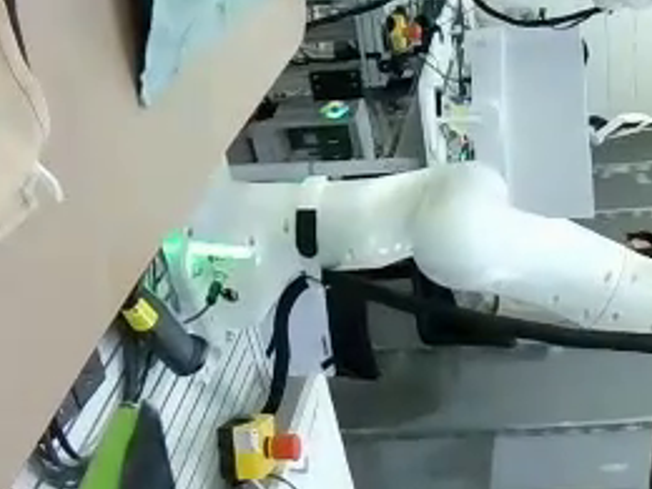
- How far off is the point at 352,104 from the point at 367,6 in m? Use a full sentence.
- The point at 367,6 and the point at 352,104 sit about 0.69 m from each other.
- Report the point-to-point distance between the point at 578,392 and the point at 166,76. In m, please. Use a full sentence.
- A straight line from the point at 578,392 to the point at 166,76 would be 3.62 m long.
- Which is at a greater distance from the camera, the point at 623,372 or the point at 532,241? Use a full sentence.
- Of the point at 623,372 and the point at 532,241, the one farther from the camera is the point at 623,372.
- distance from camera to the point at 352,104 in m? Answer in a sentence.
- The camera's distance to the point at 352,104 comes out to 3.05 m.
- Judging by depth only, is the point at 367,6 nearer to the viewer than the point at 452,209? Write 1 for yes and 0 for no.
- 0
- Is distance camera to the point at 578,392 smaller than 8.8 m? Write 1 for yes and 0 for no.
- 1
